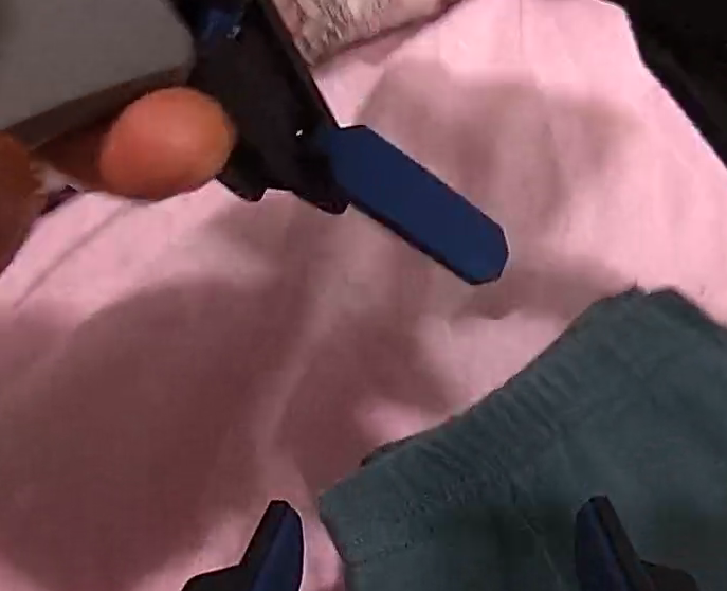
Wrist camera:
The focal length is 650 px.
Seen from the camera, pixel (405, 103) lies at a depth of 0.258 metres.
Taking depth into account, pixel (405, 103) and pixel (686, 84) are 0.178 metres apart.
The real-world distance between pixel (654, 462) and pixel (356, 7) is approximately 0.222 metres.
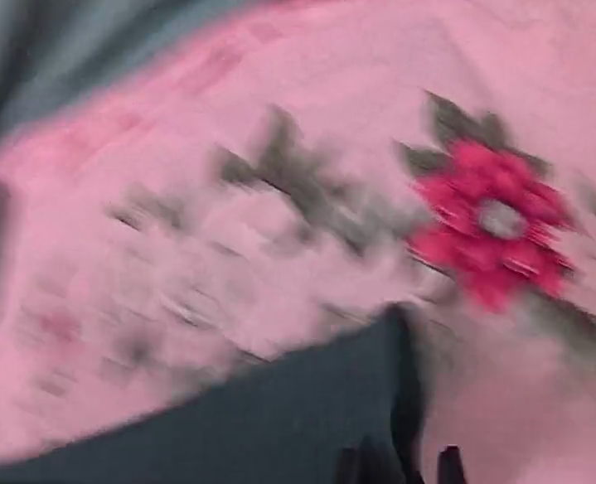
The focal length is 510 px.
Seen from the camera, pixel (542, 413) lies at a depth of 0.151 metres.
Taking depth into account, pixel (431, 196) and pixel (542, 413) are 0.105 metres apart.
The real-world distance between pixel (252, 100) and pixel (235, 161) is approximately 0.047 metres.
